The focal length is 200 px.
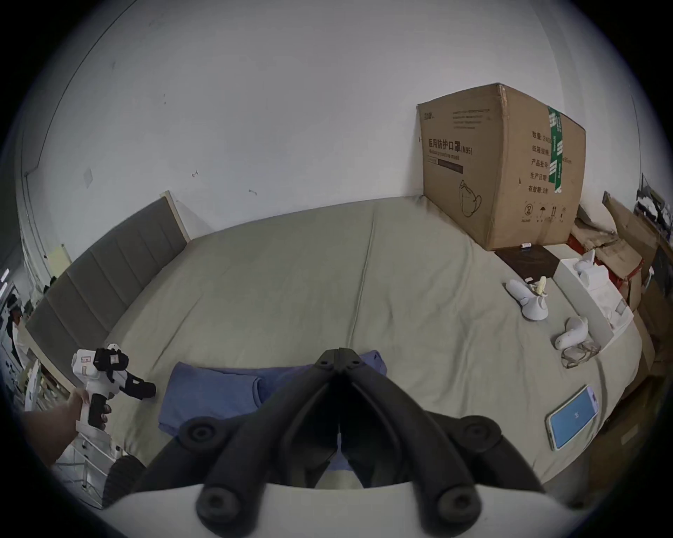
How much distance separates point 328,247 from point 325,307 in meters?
0.264

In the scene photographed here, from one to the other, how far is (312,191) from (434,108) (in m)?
0.721

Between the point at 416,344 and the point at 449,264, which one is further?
the point at 449,264

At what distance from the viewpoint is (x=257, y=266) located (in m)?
0.628

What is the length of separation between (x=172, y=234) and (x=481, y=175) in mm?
1535

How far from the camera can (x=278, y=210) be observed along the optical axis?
3.433 feet

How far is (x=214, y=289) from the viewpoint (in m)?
0.564

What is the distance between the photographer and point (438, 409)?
0.735 ft

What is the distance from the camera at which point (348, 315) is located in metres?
0.405

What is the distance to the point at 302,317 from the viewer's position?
0.420 m

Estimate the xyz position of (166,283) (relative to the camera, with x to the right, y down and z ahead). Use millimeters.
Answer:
(-746, 64, 666)

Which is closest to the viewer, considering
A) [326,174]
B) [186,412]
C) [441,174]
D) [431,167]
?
[186,412]

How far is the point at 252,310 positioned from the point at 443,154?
879 millimetres

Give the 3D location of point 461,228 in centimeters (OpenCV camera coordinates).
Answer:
(45.6, -14.8, 62.5)

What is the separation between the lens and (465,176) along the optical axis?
0.542 meters

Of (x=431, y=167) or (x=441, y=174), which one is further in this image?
(x=431, y=167)

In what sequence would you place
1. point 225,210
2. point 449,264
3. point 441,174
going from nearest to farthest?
point 449,264
point 441,174
point 225,210

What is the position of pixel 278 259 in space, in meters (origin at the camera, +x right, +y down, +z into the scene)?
(-0.191, -0.033, 0.641)

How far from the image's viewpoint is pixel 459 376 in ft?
0.838

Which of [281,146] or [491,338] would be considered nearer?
[491,338]

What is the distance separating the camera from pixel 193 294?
557mm

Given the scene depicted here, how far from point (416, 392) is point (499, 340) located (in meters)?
0.195

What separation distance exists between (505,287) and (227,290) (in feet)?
2.492
